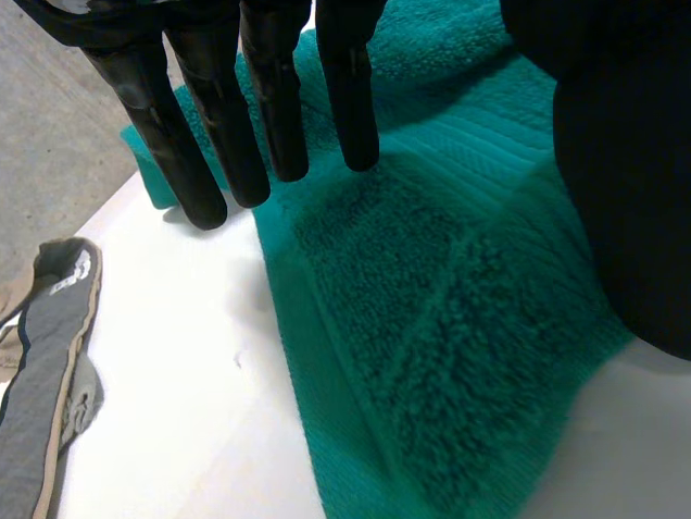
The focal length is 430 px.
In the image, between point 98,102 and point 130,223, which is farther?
point 98,102

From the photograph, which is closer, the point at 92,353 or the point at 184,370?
the point at 184,370

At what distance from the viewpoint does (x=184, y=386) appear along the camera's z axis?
0.540 feet

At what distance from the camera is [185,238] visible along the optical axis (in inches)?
10.65

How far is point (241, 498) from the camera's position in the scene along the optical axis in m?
0.115

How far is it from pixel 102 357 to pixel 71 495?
7.9 cm

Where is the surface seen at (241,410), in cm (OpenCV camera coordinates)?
(-3.4, 4.9, 13.8)

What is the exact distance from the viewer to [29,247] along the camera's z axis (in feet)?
1.752

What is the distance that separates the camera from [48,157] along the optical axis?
53.4cm

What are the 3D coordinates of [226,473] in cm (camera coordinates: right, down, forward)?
(-3.5, 6.3, 12.4)

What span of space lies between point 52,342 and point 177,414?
14.7cm

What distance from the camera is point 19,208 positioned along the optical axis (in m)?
0.522

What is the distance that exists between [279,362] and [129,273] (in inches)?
7.62

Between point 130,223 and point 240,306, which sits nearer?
point 240,306

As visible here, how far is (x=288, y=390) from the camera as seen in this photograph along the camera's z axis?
0.436ft

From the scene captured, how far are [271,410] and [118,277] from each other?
215 mm

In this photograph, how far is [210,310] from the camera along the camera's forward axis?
192mm
